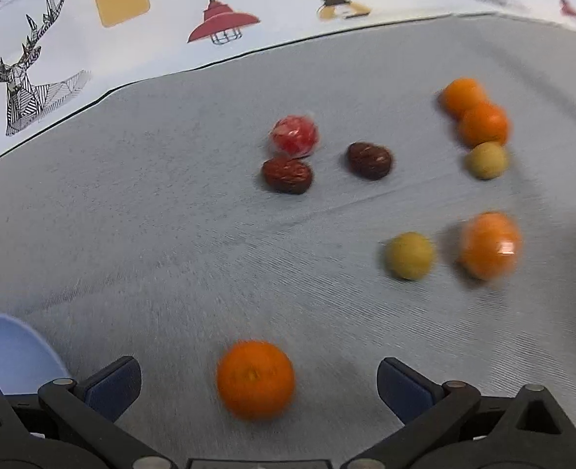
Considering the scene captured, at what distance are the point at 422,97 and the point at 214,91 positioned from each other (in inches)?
6.95

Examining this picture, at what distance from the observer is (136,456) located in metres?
0.056

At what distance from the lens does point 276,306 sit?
0.627ft

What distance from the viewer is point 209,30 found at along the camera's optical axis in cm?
35.5

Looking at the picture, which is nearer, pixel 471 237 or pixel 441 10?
pixel 471 237

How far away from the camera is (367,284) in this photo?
194mm

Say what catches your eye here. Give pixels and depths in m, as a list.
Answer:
- small orange [256,379]: 0.150 m
- wrapped orange [490,245]: 0.174 m
- pale yellow fruit [486,160]: 0.222 m
- grey cloth [173,238]: 0.220 m
- wrapped red fruit [294,136]: 0.232 m

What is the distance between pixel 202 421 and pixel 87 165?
0.735ft

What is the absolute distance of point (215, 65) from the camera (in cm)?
32.2

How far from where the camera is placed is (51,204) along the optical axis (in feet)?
0.816

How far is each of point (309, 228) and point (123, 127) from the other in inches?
7.60

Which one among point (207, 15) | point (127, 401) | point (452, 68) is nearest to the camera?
point (127, 401)

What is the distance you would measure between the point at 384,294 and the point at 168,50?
0.335m

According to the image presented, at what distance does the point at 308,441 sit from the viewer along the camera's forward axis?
0.151 meters

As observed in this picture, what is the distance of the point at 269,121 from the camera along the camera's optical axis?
0.269 m

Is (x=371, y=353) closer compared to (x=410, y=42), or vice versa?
(x=371, y=353)

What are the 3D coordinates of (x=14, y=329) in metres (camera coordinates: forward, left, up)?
(0.168, 0.164, -0.053)

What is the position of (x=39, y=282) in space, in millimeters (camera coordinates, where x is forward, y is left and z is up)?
(211, 175, -30)
